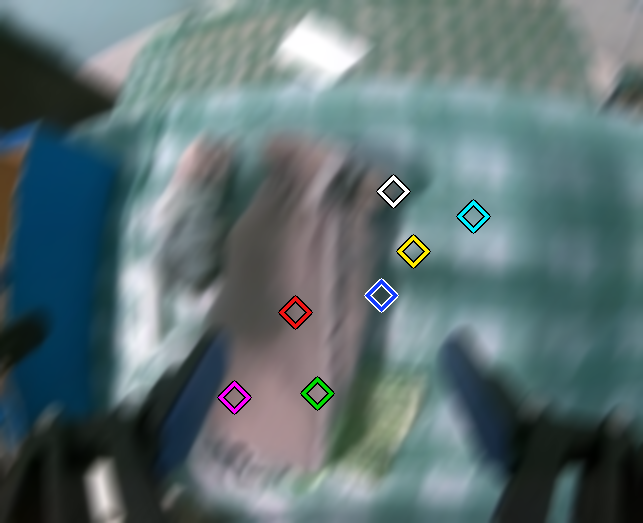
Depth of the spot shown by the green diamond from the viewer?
17.4 centimetres
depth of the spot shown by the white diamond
18.5 centimetres
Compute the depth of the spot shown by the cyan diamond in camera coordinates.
19.9 centimetres
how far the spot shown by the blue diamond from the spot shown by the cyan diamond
8.0 centimetres
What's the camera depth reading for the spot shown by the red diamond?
18.1 centimetres
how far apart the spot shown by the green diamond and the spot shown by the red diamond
4.7 centimetres
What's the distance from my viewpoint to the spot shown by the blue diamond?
21.3 centimetres
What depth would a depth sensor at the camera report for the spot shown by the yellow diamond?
20.8 centimetres
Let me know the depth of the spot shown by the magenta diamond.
19.0 centimetres
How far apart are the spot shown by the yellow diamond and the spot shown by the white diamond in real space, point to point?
4.5 centimetres
